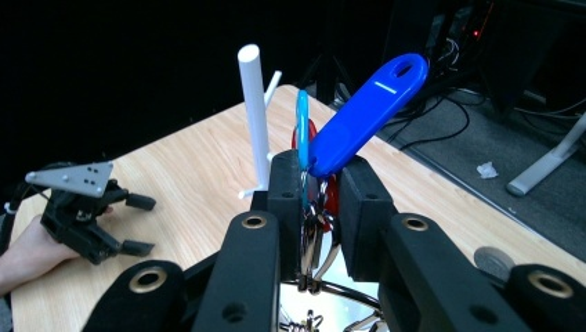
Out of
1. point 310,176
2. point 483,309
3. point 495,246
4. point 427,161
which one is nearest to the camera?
point 483,309

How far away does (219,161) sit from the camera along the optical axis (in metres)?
0.55

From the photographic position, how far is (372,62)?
60.08 inches

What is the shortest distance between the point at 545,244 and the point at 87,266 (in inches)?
24.63

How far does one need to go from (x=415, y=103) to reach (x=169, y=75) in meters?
1.27

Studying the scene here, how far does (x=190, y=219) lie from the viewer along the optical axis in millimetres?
459

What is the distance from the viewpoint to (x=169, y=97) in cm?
130.0

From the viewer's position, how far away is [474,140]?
1511 millimetres

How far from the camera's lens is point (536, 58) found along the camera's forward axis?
1.18 meters

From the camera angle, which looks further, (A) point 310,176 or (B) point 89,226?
(B) point 89,226

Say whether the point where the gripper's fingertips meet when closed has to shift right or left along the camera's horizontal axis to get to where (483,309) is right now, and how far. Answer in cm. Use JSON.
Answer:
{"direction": "right", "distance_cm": 2.2}

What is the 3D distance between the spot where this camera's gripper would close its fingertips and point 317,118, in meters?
0.52

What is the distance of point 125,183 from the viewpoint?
20.40 inches

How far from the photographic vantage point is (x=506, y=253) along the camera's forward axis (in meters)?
0.40

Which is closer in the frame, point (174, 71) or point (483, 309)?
point (483, 309)

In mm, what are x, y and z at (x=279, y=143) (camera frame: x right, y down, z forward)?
(-24, -43, 575)

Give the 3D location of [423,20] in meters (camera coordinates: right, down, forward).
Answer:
(0.553, -0.614, 1.259)

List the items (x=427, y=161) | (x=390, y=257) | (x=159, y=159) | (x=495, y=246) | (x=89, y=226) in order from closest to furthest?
(x=390, y=257)
(x=89, y=226)
(x=495, y=246)
(x=159, y=159)
(x=427, y=161)

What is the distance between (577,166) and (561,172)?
0.09 metres

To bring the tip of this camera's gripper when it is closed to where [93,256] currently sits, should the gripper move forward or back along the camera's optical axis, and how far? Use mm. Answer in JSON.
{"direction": "forward", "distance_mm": 231}

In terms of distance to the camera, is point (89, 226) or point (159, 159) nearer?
point (89, 226)

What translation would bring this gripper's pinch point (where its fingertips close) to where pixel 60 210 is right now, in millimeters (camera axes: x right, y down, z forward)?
(-268, 44, 220)

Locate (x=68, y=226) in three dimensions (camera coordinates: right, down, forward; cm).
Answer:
(-24.8, 6.7, 33.0)

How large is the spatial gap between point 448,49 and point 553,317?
1.99m

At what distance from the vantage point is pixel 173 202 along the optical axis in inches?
18.99

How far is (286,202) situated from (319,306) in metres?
0.32

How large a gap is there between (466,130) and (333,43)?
0.83 m
